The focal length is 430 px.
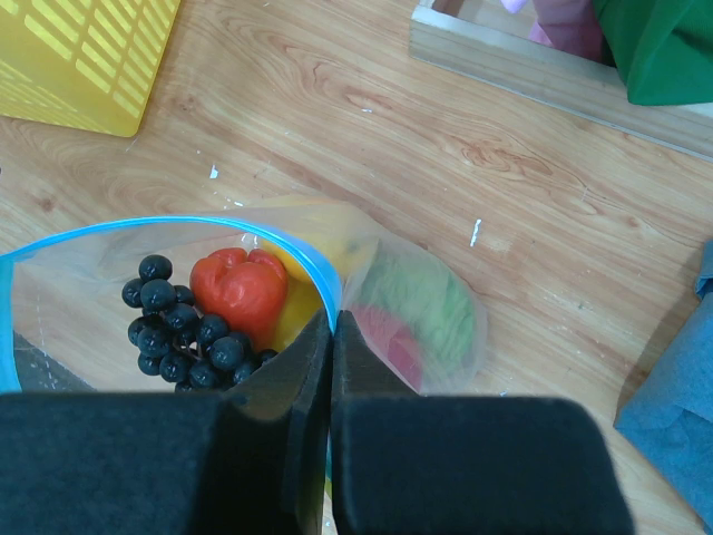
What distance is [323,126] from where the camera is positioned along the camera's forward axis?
0.42 metres

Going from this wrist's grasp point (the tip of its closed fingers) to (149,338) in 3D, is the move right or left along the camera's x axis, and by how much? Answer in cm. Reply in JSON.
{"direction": "left", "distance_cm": 10.4}

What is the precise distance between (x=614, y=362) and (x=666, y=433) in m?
0.06

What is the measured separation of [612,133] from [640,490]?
302 mm

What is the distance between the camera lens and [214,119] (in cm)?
42.9

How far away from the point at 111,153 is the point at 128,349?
0.20 m

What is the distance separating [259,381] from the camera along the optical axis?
84 millimetres

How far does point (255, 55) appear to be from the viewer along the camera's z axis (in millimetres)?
439

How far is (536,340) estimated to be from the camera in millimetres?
363

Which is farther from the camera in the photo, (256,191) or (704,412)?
(256,191)

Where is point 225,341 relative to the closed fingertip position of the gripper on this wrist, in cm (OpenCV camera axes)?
(-6.2, 2.1, 8.2)

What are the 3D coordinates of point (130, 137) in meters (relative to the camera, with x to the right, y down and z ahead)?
(-0.223, -0.128, 0.432)

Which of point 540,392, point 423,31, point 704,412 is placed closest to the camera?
point 704,412

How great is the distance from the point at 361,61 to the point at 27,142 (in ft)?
1.16

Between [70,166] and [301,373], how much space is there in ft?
1.49

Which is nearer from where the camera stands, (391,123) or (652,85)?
(652,85)

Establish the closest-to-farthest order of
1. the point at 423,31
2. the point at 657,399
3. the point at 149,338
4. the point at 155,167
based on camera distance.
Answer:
the point at 149,338, the point at 657,399, the point at 423,31, the point at 155,167

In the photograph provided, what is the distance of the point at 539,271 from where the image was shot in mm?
373

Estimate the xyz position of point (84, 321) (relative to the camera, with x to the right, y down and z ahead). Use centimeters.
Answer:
(-25.1, 5.3, 40.0)

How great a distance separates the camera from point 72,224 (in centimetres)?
42.1

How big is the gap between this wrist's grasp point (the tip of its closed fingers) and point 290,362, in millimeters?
54

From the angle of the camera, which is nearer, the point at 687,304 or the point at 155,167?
the point at 687,304

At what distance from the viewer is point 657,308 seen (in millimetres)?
359

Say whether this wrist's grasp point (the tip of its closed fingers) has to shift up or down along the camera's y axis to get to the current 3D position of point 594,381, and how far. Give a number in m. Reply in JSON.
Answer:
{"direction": "down", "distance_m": 0.076}

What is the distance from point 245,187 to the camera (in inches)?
16.20

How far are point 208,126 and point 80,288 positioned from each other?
197 millimetres

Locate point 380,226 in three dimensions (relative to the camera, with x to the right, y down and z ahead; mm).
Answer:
(25, -34, 392)
